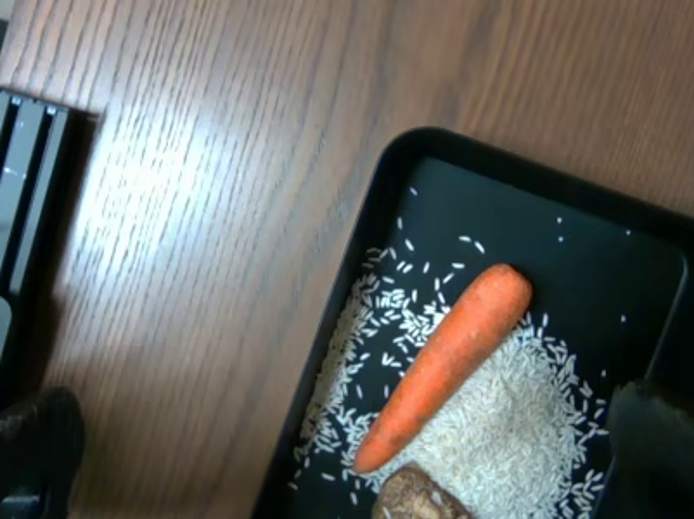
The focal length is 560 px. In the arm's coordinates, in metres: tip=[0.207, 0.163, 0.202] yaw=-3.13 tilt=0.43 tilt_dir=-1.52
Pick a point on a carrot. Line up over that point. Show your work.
Carrot: at (490, 307)
Where the gripper would land: (351, 269)
Gap right in the image ≈ 0.069 m
Gap up in the image ≈ -0.016 m
Image right, in the arm's axes = (cos(yaw), sin(yaw)) = (cos(-3.13), sin(-3.13)) = (-1.000, -0.012)
Image up, in the arm's axes = (-sin(yaw), cos(yaw)) = (0.012, -1.000)
Move = gap right * image right + gap up * image up = 0.069 * (-1.000, -0.012) + (-0.016) * (0.012, -1.000) = (-0.069, 0.015) m
Target = tip + move = (0.207, 0.163) + (-0.069, 0.015) = (0.138, 0.178) m
Distance to move = sqrt((-0.069)^2 + 0.015^2) = 0.071 m
Lined up already (within 0.02 m)? 0.071 >= 0.02, so no
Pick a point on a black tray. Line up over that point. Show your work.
Black tray: at (641, 274)
Where the gripper would land: (351, 269)
Gap right in the image ≈ 0.155 m
Gap up in the image ≈ -0.002 m
Image right, in the arm's axes = (cos(yaw), sin(yaw)) = (cos(-3.13), sin(-3.13)) = (-1.000, -0.012)
Image up, in the arm's axes = (-sin(yaw), cos(yaw)) = (0.012, -1.000)
Move = gap right * image right + gap up * image up = 0.155 * (-1.000, -0.012) + (-0.002) * (0.012, -1.000) = (-0.155, 0.000) m
Target = tip + move = (0.207, 0.163) + (-0.155, 0.000) = (0.052, 0.163) m
Distance to move = sqrt((-0.155)^2 + 0.000^2) = 0.155 m
Lined up already (within 0.02 m)? 0.155 >= 0.02, so no
